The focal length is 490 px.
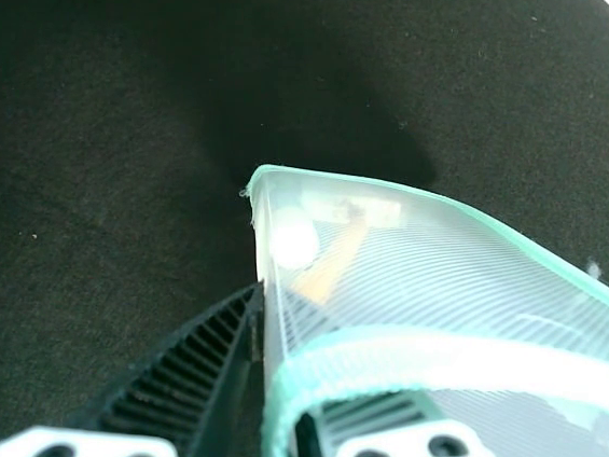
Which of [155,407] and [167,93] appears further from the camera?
[167,93]

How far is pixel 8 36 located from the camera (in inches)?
7.90

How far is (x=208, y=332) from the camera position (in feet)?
0.360

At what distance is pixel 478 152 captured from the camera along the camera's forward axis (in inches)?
9.55

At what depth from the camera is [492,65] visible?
0.234 m

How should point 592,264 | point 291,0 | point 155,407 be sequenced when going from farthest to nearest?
point 592,264 > point 291,0 > point 155,407

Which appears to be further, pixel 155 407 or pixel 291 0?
pixel 291 0

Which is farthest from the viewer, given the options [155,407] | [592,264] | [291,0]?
[592,264]

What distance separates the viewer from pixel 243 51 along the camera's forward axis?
216 mm

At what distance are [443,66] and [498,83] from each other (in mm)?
29

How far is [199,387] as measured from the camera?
93 mm

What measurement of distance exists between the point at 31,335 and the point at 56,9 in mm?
145

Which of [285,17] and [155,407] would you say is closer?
[155,407]

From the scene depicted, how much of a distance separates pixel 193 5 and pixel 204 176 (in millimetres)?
73

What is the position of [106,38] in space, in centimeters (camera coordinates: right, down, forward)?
(-8.4, -8.1, 20.7)

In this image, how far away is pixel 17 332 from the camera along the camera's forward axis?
22.7 centimetres

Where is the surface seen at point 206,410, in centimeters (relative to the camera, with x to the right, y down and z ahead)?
(-1.7, 3.2, 8.7)

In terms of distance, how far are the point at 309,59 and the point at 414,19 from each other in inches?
2.04

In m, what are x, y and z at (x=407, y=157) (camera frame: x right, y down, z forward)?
(0.050, -0.034, 0.238)

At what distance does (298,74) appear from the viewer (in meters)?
0.222

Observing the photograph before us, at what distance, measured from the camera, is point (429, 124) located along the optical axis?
0.236 metres

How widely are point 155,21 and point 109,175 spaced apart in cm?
7.0

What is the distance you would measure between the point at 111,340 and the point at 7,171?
0.089 metres
